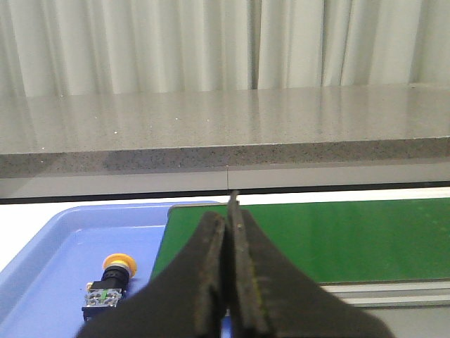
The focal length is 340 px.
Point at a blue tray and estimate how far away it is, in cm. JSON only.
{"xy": [42, 246], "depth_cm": 45.6}
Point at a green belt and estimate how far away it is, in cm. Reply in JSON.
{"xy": [337, 240], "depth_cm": 36.2}
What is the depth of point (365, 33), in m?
1.149
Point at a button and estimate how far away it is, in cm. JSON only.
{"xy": [109, 285], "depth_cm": 36.6}
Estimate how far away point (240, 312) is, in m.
0.074
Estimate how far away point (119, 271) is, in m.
0.391
